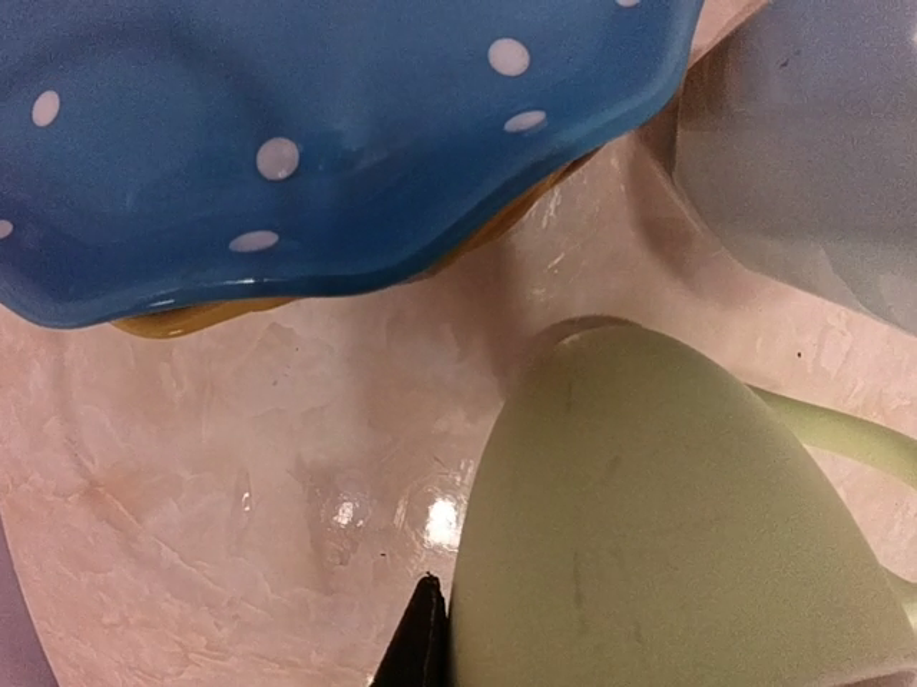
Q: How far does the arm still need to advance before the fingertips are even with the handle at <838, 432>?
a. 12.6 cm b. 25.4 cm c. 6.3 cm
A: c.
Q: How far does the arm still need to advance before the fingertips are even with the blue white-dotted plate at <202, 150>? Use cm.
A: 1.7 cm
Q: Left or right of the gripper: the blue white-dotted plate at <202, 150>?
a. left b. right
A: a.
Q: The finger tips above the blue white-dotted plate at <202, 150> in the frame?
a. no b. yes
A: a.
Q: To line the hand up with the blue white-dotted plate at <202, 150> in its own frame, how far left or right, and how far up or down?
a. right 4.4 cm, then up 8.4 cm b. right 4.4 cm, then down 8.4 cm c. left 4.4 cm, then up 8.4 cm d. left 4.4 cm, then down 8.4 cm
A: c.
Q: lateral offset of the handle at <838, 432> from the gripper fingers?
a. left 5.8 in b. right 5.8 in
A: b.
